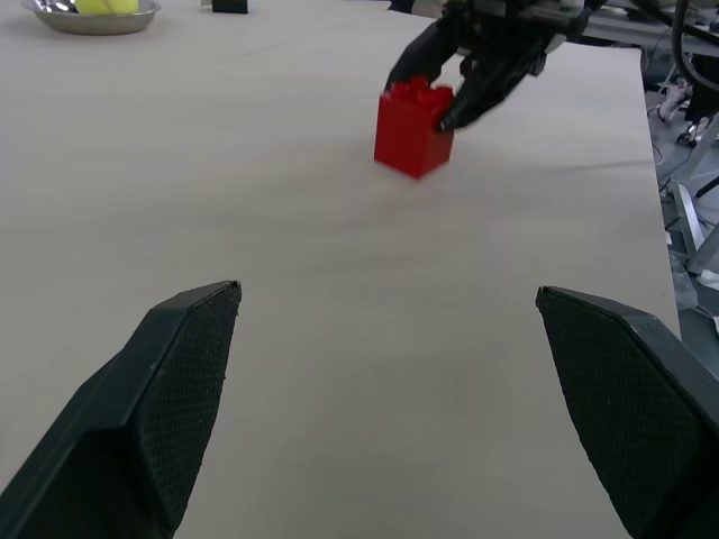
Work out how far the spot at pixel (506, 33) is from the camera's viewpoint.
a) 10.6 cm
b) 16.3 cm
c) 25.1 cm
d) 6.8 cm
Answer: c) 25.1 cm
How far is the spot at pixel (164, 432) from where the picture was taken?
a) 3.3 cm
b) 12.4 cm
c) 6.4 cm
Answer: c) 6.4 cm
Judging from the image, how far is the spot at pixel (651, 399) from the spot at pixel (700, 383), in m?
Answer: 0.007 m.
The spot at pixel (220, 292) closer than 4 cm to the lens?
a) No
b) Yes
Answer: a) No
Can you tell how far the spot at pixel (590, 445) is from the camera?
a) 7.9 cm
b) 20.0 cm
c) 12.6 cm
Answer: a) 7.9 cm
